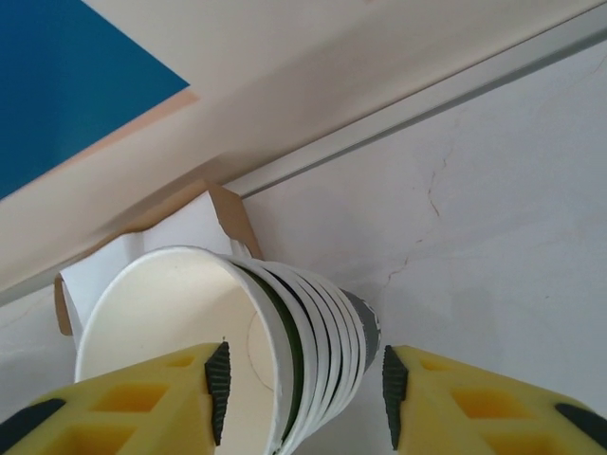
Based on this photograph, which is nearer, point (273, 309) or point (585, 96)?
point (273, 309)

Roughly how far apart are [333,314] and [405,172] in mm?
185

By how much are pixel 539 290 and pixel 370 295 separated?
4.82 inches

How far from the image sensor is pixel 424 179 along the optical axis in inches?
12.24

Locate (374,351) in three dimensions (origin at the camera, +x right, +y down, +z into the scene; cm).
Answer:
(5.3, 9.0, 27.2)

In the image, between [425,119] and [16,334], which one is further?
[16,334]

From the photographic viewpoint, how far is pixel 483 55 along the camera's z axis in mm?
317

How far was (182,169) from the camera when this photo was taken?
1.179ft

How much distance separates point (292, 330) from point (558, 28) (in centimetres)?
33.4

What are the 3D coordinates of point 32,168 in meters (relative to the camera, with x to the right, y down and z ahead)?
(-0.218, -0.048, 0.299)

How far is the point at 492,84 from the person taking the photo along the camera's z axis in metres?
0.309

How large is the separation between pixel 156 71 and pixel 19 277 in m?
0.420

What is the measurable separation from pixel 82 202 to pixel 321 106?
0.824 feet

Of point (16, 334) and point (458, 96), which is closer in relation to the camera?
point (458, 96)

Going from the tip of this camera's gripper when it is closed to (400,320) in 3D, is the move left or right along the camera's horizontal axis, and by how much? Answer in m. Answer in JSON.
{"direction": "right", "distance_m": 0.078}

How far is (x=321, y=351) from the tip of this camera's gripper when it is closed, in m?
0.054

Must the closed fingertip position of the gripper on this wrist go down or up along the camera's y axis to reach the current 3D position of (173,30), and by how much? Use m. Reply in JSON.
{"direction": "up", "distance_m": 0.149}

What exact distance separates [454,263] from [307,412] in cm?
19.6

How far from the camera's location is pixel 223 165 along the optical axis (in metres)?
0.372

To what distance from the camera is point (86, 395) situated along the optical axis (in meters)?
0.065

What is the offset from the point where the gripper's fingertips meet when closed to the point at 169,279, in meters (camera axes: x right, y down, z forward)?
(-0.058, -0.011, 0.065)

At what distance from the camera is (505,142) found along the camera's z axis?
0.954 feet

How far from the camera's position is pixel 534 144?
0.926 feet

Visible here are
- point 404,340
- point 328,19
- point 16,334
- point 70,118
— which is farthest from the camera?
point 16,334

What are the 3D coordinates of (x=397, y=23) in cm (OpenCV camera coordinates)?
(6.7, -14.2, 25.8)

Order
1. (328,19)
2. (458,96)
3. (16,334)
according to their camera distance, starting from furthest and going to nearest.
(16,334) > (458,96) > (328,19)

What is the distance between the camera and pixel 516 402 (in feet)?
0.212
